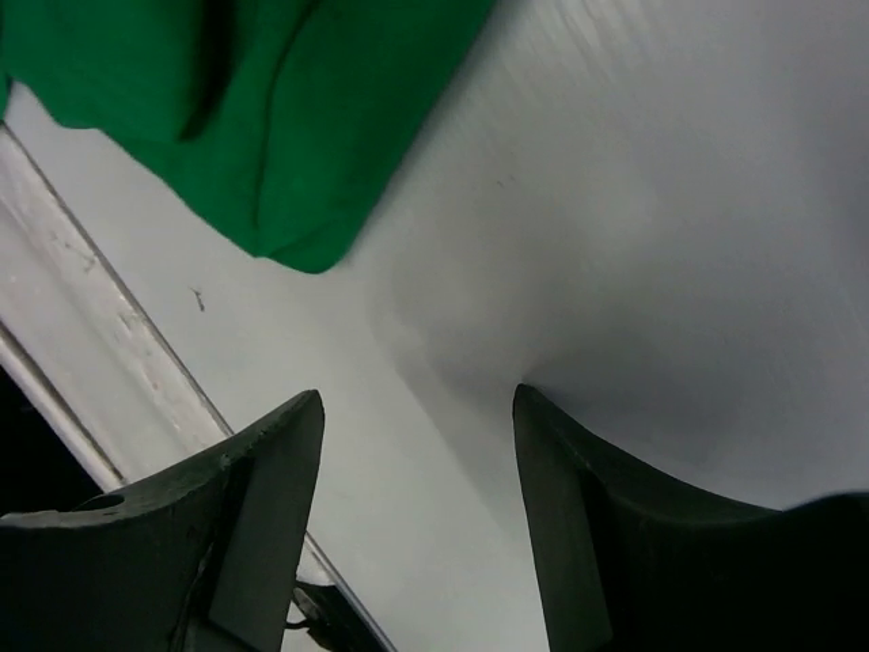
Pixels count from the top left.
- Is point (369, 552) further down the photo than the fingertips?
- Yes.
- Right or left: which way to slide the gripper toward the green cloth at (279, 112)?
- Left, I think.
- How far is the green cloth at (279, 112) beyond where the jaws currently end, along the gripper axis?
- Still 4.5 cm.
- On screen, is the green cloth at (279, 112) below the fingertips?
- No.
